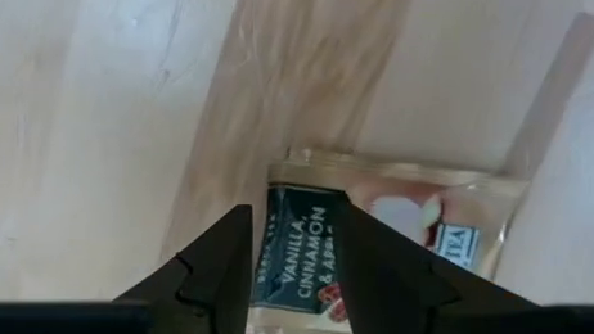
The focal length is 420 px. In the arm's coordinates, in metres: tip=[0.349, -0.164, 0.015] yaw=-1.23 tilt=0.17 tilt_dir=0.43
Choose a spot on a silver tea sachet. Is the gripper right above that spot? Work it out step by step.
Silver tea sachet: pixel (298, 248)
Going straight down, the gripper lands at: (291, 203)
Offset right in the picture ≈ 0.003 m
Offset up in the picture ≈ -0.014 m
Picture right, in the arm's axes = (cos(yaw), sin(yaw)) = (cos(-1.23), sin(-1.23)) = (0.334, -0.942)
Picture up, in the arm's axes = (-sin(yaw), cos(yaw)) = (0.942, 0.334)
Move = offset right × picture right + offset up × picture up = 0.003 × (0.334, -0.942) + (-0.014) × (0.942, 0.334) = (-0.012, -0.008) m
New position = tip + move = (0.349, -0.164) + (-0.012, -0.008) = (0.337, -0.172) m
Length of the move = √((-0.012)² + (-0.008)²) = 0.014 m
Lined up (within 0.02 m)? 0.014 < 0.02, so yes
